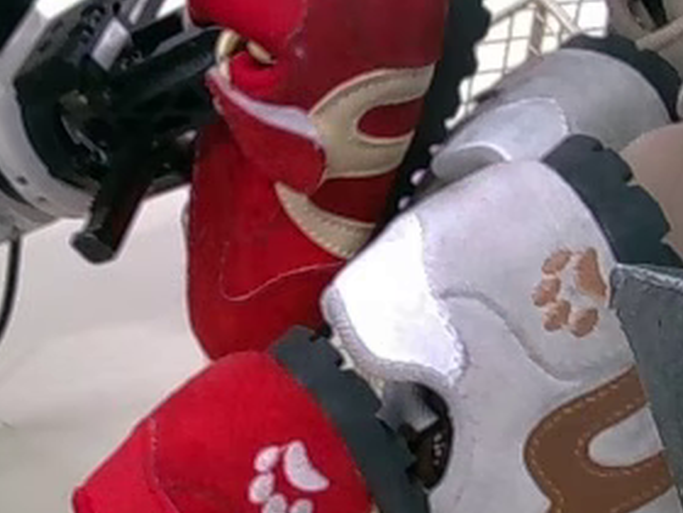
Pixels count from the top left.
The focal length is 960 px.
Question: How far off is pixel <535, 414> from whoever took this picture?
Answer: 7.4 in

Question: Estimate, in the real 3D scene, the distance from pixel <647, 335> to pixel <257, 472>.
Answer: 4.2 in

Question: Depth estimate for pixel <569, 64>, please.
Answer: 10.0 in

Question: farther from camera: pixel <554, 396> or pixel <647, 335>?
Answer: pixel <554, 396>

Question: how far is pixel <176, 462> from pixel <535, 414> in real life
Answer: 2.9 in

